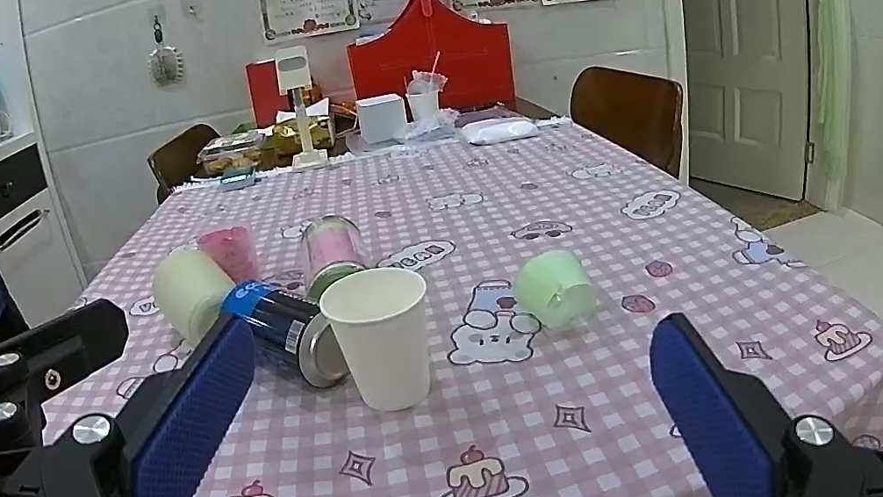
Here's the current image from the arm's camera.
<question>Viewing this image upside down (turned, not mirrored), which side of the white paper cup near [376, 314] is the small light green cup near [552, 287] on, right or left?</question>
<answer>Left.</answer>
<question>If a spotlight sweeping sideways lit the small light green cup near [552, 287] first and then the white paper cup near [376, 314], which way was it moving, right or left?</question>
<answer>Left.</answer>
